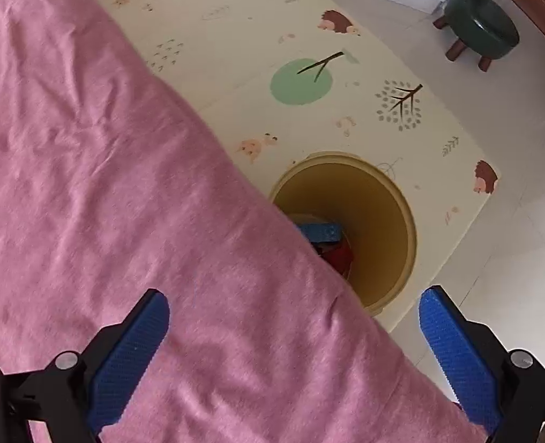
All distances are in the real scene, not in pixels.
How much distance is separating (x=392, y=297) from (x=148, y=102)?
463 mm

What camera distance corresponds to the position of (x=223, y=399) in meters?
0.224

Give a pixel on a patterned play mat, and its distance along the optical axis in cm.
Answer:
(239,21), 94.2 cm

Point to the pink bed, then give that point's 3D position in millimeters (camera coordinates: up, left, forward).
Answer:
[25,112], at (104, 253, 251)

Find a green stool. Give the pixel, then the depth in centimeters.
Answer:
[480,23], 87.4 centimeters

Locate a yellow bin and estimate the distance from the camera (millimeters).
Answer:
(392, 214), 601 millimeters

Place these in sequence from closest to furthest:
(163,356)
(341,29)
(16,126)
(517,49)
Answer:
(163,356) < (16,126) < (341,29) < (517,49)

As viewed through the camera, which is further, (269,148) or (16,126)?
(269,148)

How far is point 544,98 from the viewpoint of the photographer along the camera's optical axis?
3.912 ft

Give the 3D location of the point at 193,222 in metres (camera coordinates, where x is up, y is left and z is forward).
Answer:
(-0.001, 0.063, 0.260)

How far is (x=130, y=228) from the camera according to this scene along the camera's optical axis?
24.8cm

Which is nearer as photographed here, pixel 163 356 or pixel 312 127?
pixel 163 356

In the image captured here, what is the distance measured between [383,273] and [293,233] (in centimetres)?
38.9

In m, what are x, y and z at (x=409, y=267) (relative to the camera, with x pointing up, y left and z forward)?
(-0.084, -0.239, 0.542)

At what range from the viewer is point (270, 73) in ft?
2.975

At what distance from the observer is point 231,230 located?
0.874ft

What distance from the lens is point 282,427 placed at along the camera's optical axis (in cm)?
22.2

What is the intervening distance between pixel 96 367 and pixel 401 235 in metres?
0.588

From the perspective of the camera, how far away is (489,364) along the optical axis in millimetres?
65

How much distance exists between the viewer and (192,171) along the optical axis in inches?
10.80

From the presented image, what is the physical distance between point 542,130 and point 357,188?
1.246 metres
